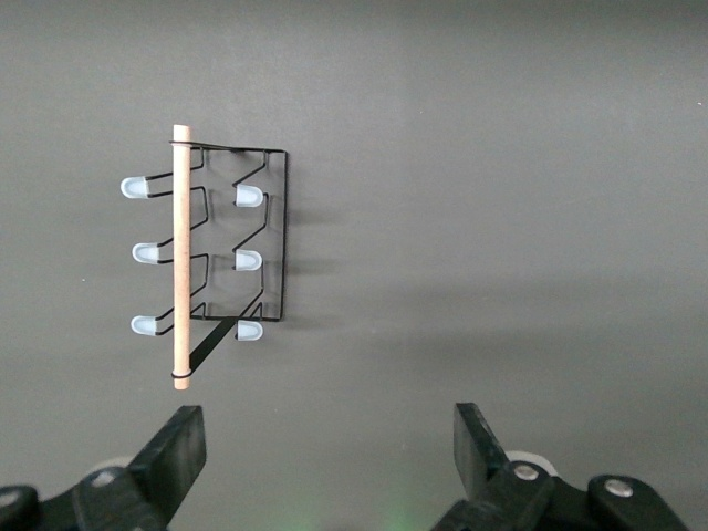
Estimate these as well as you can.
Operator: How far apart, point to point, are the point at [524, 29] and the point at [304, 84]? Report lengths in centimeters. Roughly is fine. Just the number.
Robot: 27
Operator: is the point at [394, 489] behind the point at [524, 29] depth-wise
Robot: Yes
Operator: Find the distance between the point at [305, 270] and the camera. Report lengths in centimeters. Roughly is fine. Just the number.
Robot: 57
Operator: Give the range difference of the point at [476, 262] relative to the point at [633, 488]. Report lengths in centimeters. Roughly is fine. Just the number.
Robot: 47
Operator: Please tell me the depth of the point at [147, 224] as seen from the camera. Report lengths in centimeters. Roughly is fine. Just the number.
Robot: 56
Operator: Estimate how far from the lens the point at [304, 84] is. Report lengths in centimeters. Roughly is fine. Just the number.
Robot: 52
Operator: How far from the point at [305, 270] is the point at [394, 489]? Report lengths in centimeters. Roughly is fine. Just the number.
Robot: 36
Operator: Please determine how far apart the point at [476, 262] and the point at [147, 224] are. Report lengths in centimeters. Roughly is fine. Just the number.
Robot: 44
